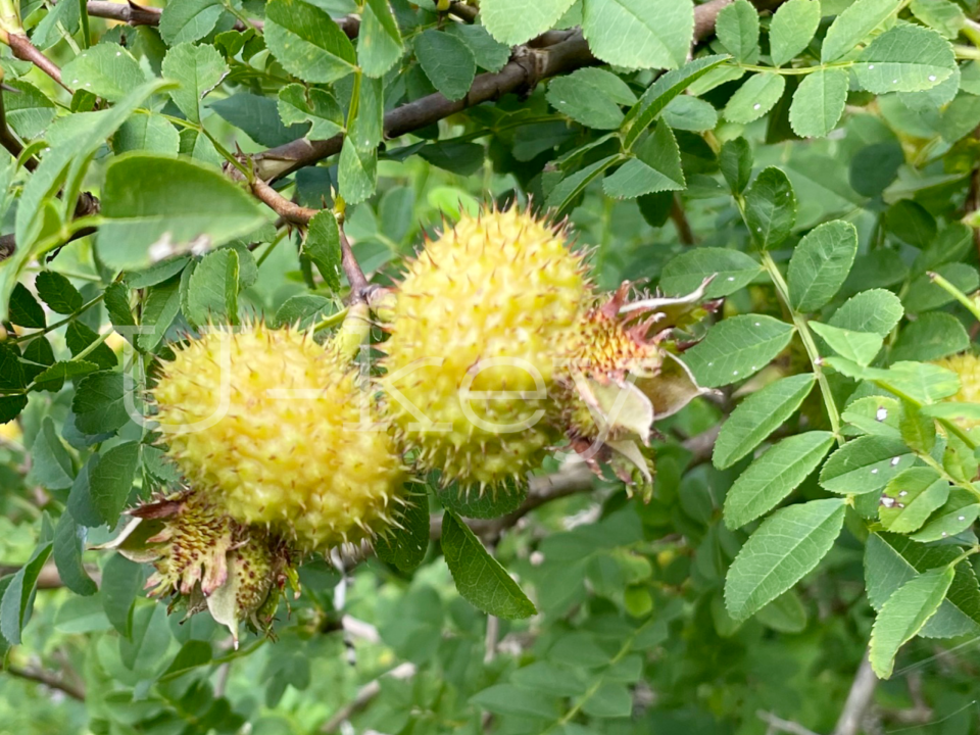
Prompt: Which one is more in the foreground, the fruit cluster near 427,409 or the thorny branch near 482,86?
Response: the fruit cluster

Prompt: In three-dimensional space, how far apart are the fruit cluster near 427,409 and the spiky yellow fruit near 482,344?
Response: 1.1 cm

